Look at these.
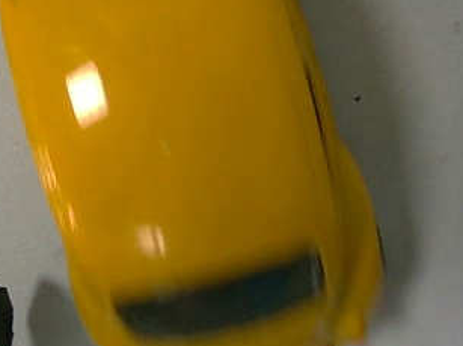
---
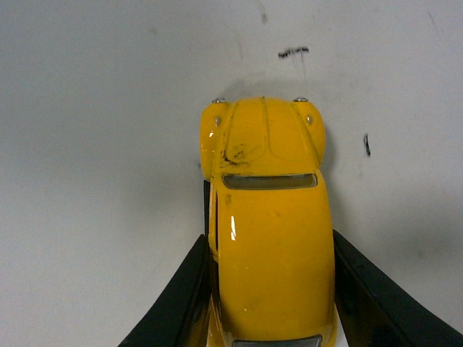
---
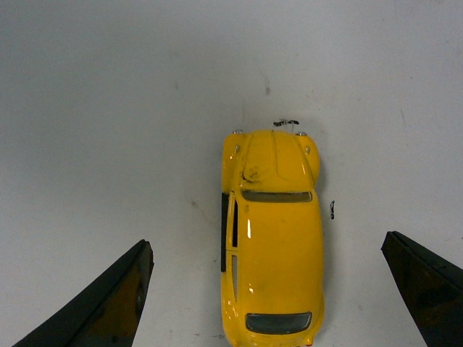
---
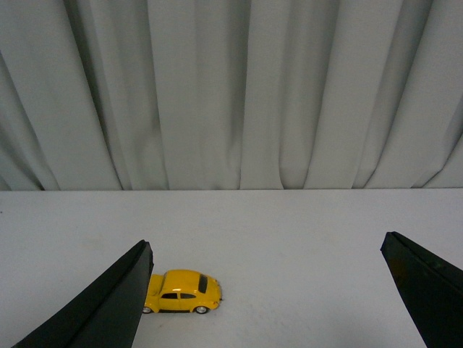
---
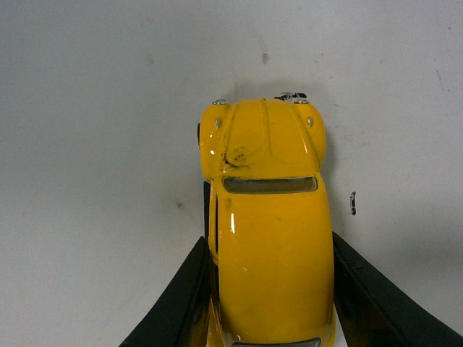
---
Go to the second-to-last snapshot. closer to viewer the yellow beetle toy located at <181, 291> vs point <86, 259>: the yellow beetle toy located at <181, 291>
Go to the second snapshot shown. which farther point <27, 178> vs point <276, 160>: point <27, 178>
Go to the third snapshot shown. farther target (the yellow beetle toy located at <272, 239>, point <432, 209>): point <432, 209>
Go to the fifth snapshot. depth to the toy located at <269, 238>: 8.0 centimetres
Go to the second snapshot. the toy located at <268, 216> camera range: 8.1 centimetres
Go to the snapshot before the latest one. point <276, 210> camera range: 51.2 centimetres
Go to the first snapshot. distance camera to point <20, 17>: 7.3 centimetres
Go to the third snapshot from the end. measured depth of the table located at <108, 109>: 15.4 centimetres
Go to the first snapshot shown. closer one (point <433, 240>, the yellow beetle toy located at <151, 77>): the yellow beetle toy located at <151, 77>
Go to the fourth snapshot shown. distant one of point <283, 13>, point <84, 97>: point <84, 97>
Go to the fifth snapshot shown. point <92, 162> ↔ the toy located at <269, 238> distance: 8.2 centimetres
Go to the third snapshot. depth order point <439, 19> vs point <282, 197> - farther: point <439, 19>
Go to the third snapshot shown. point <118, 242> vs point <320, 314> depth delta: 2.3 centimetres
